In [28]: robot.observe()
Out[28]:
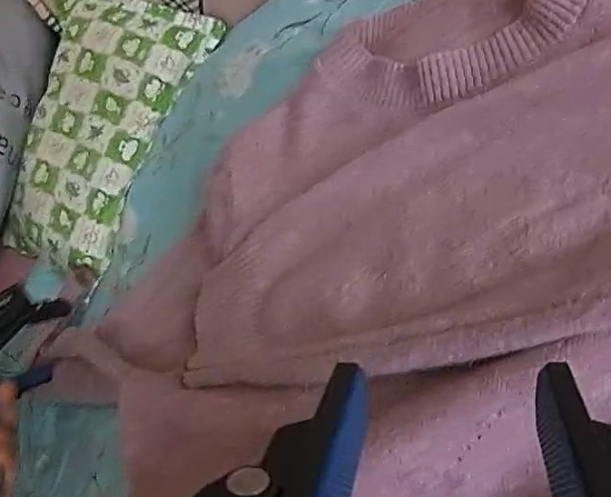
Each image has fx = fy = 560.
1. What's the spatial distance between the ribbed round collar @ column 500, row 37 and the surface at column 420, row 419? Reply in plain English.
The surface at column 420, row 419 lies at a distance from the ribbed round collar @ column 500, row 37 of about 0.185 m.
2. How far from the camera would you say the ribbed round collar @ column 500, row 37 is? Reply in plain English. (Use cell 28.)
The distance from the camera to the ribbed round collar @ column 500, row 37 is 0.251 m.
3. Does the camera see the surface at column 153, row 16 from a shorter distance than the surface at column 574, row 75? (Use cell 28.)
no
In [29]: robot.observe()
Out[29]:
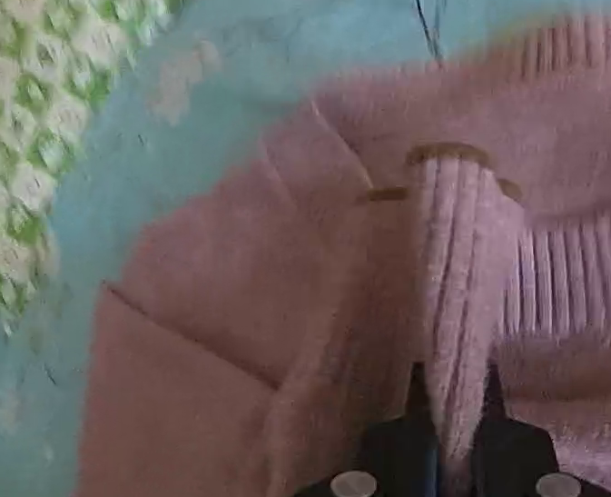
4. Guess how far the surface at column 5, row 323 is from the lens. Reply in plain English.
Measured from the camera, the surface at column 5, row 323 is 0.501 m away.
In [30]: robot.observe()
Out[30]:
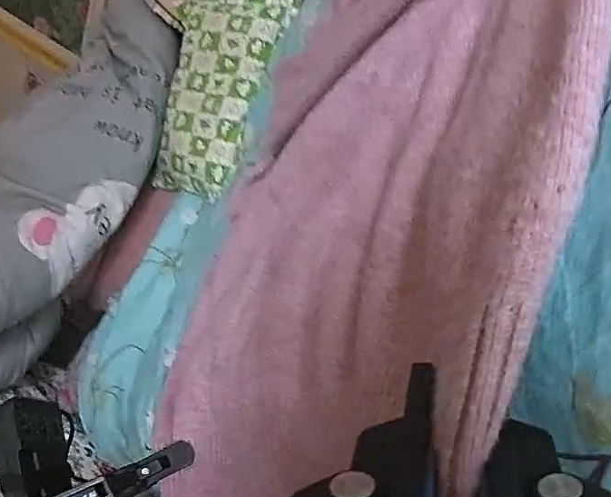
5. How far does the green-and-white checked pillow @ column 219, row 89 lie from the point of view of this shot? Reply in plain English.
The distance between the lens and the green-and-white checked pillow @ column 219, row 89 is 0.862 m.
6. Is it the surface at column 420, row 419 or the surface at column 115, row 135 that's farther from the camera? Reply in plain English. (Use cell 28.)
Between the surface at column 420, row 419 and the surface at column 115, row 135, the greater distance from the camera belongs to the surface at column 115, row 135.
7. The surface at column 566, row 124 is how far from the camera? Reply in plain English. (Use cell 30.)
The range from the camera to the surface at column 566, row 124 is 0.115 m.
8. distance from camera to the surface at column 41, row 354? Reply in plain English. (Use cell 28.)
In camera coordinates, the surface at column 41, row 354 has a depth of 0.534 m.
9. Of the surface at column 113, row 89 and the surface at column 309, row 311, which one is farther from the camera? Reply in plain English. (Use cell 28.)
As for the surface at column 309, row 311 and the surface at column 113, row 89, the farther away is the surface at column 113, row 89.
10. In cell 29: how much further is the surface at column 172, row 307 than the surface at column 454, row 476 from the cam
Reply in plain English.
Along the optical axis, the surface at column 172, row 307 is offset behind the surface at column 454, row 476 by 0.130 m.
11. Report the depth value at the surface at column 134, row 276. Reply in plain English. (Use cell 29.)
From the lens, the surface at column 134, row 276 is about 0.254 m away.
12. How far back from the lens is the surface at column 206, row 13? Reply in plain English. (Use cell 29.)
By my estimate, the surface at column 206, row 13 is 0.376 m from the camera.
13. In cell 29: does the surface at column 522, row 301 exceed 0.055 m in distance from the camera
yes
